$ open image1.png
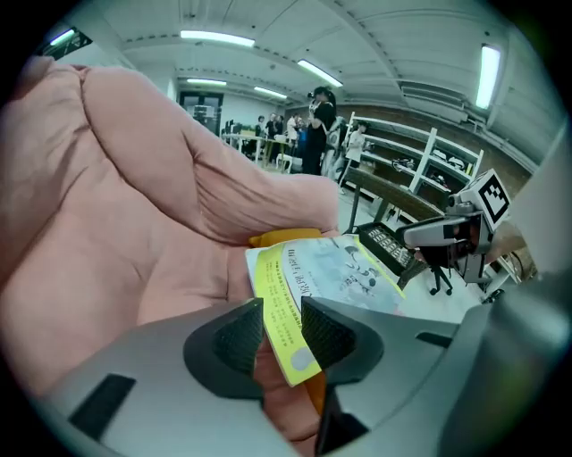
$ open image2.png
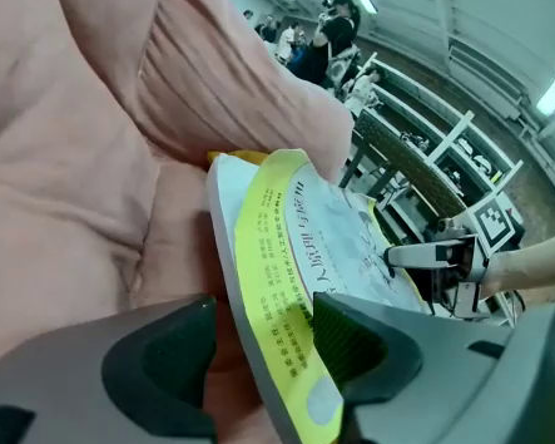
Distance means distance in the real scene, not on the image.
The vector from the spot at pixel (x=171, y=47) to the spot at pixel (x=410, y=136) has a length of 3.383 m.
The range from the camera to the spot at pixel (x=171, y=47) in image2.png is 0.121 m.
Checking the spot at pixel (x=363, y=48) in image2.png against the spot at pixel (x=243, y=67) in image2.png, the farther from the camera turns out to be the spot at pixel (x=363, y=48) in image2.png.
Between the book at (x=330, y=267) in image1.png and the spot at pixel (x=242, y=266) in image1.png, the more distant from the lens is the spot at pixel (x=242, y=266) in image1.png.
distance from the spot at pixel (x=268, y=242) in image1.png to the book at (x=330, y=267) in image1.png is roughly 0.139 m
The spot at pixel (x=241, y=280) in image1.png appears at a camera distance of 0.245 m.
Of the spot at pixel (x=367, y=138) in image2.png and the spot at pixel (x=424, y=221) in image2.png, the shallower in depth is the spot at pixel (x=367, y=138) in image2.png.
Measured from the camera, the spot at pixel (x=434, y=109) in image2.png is 2.462 m away.
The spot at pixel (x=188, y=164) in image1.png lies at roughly 0.204 m from the camera.
